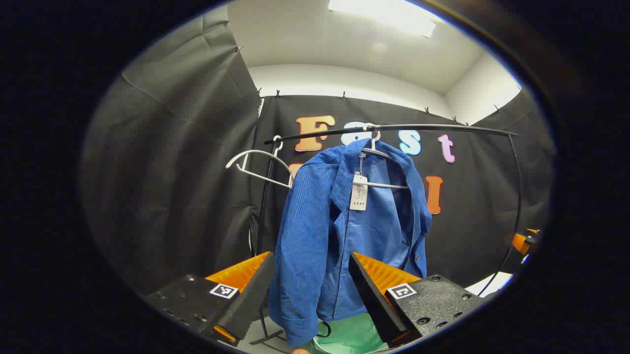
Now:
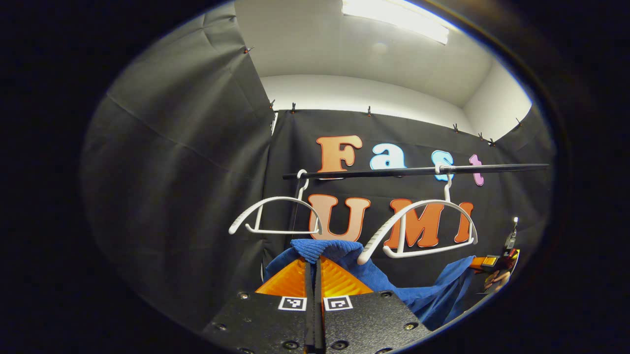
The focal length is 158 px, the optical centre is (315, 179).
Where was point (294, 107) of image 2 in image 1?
[278, 93]
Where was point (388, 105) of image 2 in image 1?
[366, 91]
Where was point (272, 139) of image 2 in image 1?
[259, 120]
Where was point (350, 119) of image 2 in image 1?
[326, 102]
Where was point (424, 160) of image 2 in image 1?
[392, 136]
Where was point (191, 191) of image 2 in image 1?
[194, 158]
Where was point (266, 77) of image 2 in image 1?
[256, 67]
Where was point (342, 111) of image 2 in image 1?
[319, 96]
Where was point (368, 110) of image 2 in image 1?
[343, 94]
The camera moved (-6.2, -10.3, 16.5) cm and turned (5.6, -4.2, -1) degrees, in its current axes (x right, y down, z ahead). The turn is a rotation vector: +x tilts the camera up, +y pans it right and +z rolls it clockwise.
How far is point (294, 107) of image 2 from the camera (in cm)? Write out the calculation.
Same point in image 1: (278, 93)
Lens distortion: too large to triangulate
Estimated depth ≈ 112.8 cm
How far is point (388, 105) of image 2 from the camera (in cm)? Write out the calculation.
Same point in image 1: (366, 91)
Lens distortion: too large to triangulate
Estimated depth ≈ 171.0 cm
